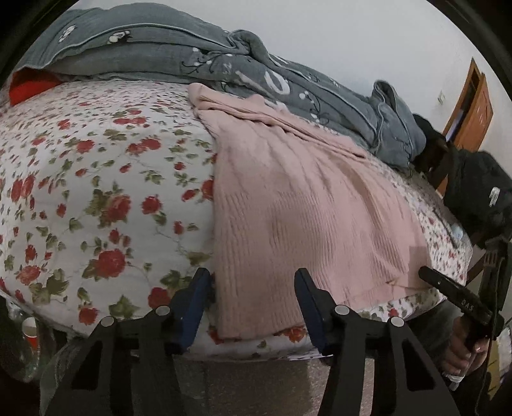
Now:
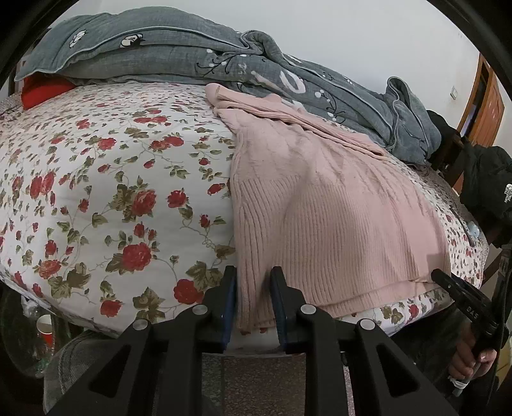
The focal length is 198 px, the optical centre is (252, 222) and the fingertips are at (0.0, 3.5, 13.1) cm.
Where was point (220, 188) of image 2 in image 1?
[193, 193]
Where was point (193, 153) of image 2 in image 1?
[169, 157]
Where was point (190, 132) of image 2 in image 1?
[168, 134]
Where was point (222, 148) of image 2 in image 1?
[199, 152]
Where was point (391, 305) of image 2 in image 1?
[370, 309]
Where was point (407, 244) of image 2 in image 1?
[388, 248]
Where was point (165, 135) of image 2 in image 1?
[142, 137]
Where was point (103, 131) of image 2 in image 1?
[83, 132]
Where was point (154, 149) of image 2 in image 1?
[131, 152]
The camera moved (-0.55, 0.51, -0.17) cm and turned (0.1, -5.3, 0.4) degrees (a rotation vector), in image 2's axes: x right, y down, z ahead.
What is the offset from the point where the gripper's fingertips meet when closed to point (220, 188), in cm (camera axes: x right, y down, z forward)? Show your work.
In image 1: (193, 193)
Lens distortion: small
Without the rotation = (193, 193) rotated by (-0.1, 5.3, -0.4) degrees = (212, 194)
Parallax in x = 212 - 220 = -8 px, too small to triangulate
Estimated depth ~ 14.0 cm
Right of the camera ~ -2.4 cm
Down from the camera ~ -2.5 cm
Offset = (right, down, depth) - fingertips = (-2.4, -2.5, 14.0) - (0.0, 3.5, 13.1) = (-2.4, -6.0, 0.9) cm
Between the fingers? no
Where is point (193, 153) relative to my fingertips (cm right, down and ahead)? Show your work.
In image 1: (169, 157)
Lens distortion: too large to triangulate
Estimated depth ~ 15.7 cm
Right of the camera ~ -5.1 cm
Down from the camera ~ -6.0 cm
Offset = (right, down, depth) - fingertips = (-5.1, -6.0, 15.7) - (0.0, 3.5, 13.1) = (-5.1, -9.5, 2.6) cm
Between the fingers? no
